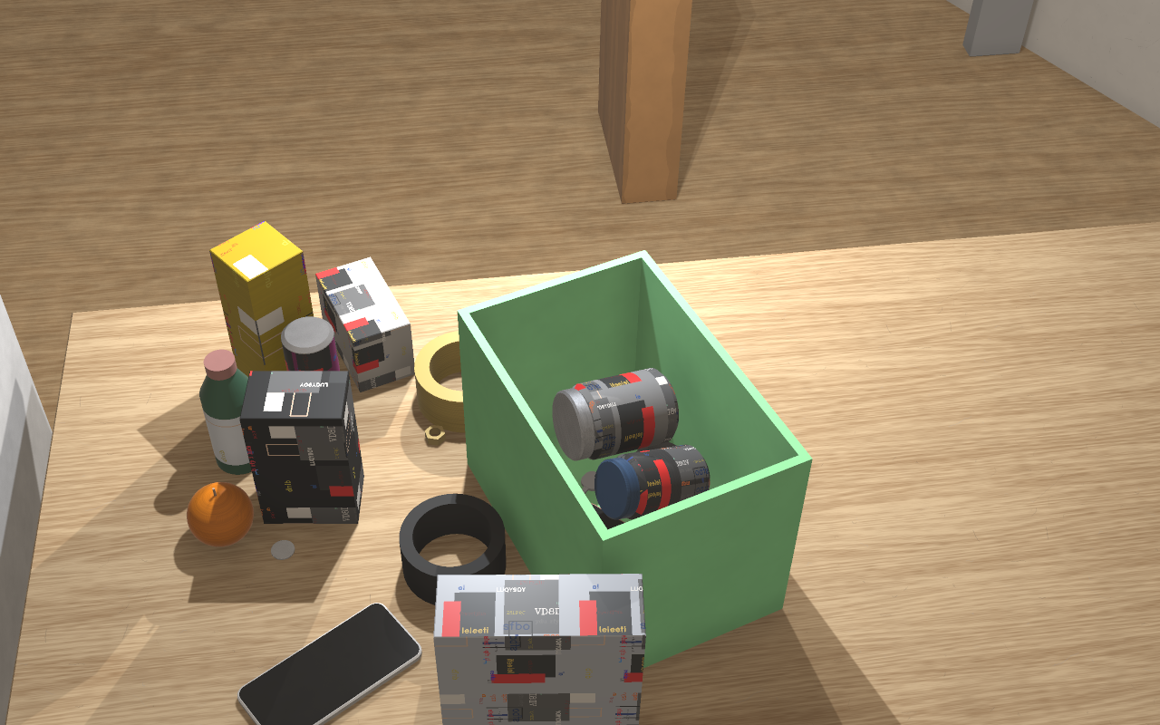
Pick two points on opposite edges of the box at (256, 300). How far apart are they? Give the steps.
Physical span ≈ 9.1 cm
Endpoints: (223, 308), (308, 288)
Span in pixels = √((308 - 223)² + (308 - 288)²) = 87 px
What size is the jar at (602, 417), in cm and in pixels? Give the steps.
Physical span ≈ 11.8 cm
Endpoints: (555, 428), (676, 401)
Span in pixels = √((676 - 555)² + (428 - 401)²) = 124 px
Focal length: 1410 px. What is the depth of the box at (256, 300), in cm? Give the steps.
Distance from the camera = focal length · physical span / span in pixels = 1410 · 9.1 / 87 = 147.5 cm
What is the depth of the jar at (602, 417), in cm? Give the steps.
Distance from the camera = focal length · physical span / span in pixels = 1410 · 11.8 / 124 = 134.2 cm
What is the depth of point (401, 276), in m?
2.928
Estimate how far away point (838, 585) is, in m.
1.373
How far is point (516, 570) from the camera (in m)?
1.381
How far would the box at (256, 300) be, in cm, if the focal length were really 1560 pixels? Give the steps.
Distance from the camera = focal length · physical span / span in pixels = 1560 · 9.1 / 87 = 163.2 cm
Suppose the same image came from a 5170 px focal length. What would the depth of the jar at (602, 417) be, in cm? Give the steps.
Distance from the camera = focal length · physical span / span in pixels = 5170 · 11.8 / 124 = 492.0 cm
